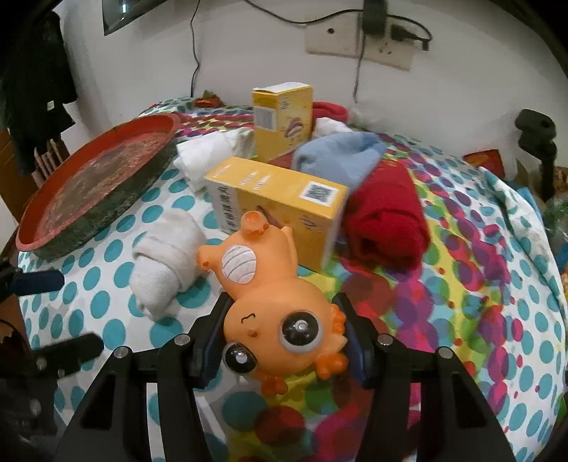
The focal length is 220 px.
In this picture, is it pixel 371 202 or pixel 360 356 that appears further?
pixel 371 202

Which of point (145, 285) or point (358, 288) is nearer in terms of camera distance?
point (145, 285)

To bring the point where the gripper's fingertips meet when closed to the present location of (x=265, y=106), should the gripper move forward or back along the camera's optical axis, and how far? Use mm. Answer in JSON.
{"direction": "forward", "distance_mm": 27}

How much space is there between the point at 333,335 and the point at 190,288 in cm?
9.7

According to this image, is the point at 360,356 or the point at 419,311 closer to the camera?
the point at 360,356

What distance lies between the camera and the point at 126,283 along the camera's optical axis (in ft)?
0.445

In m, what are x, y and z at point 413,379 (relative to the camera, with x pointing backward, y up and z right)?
(-0.061, -0.053, 0.050)

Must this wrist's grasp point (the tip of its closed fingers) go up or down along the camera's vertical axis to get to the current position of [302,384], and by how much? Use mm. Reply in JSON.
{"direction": "down", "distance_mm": 39}

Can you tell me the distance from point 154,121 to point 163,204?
243 mm

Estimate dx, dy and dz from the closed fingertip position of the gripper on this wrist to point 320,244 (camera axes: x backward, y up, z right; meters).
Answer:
(0.006, 0.035, 0.020)

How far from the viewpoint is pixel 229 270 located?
0.101 meters

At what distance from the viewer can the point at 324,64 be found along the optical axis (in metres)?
0.269

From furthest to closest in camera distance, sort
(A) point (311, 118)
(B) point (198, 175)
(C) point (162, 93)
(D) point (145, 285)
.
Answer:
(C) point (162, 93) → (A) point (311, 118) → (B) point (198, 175) → (D) point (145, 285)

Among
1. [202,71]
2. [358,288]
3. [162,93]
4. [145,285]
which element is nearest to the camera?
[145,285]

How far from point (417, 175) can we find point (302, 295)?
226 millimetres

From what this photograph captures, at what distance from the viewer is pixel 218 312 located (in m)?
0.093

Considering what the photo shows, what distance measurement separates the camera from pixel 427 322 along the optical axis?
0.114 m

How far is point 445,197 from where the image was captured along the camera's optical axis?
0.194 metres

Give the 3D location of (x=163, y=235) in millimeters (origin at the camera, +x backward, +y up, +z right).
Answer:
(-124, 4, -76)

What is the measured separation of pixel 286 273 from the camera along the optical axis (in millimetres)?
100

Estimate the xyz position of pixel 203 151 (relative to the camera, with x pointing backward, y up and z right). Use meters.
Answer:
(-0.177, 0.081, -0.072)

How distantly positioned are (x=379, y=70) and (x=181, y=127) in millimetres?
348

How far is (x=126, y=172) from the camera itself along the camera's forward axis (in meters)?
0.242

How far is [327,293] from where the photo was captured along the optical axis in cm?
13.2

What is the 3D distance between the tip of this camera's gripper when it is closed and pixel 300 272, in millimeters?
23

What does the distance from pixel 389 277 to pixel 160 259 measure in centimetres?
14.8
